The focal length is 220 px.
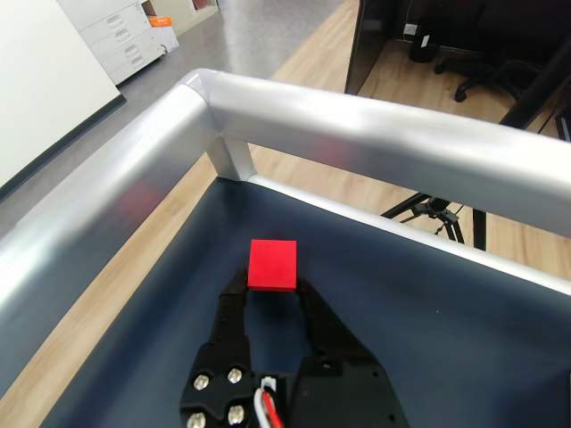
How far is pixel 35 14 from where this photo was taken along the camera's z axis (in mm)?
902

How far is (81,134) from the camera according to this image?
120.2cm
